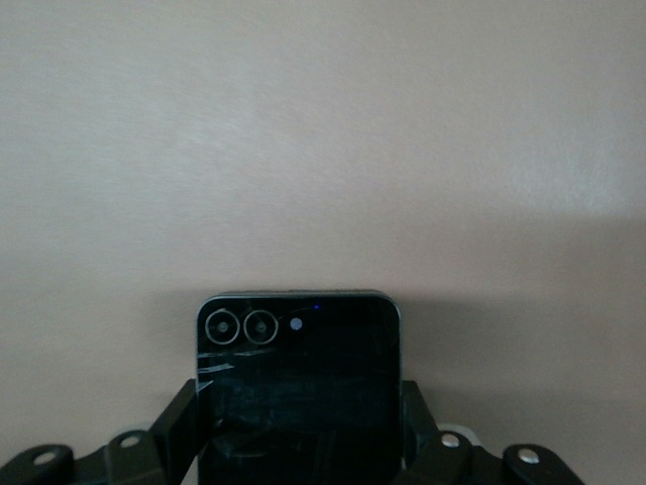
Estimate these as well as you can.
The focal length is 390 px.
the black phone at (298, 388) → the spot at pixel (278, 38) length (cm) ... 15.1
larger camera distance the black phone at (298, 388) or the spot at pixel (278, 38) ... spot at pixel (278, 38)
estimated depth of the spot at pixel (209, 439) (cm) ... 14.3
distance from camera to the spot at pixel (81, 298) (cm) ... 17.6
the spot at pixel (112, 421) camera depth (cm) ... 17.9
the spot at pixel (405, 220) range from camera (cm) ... 18.6
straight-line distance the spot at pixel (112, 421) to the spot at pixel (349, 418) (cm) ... 11.4
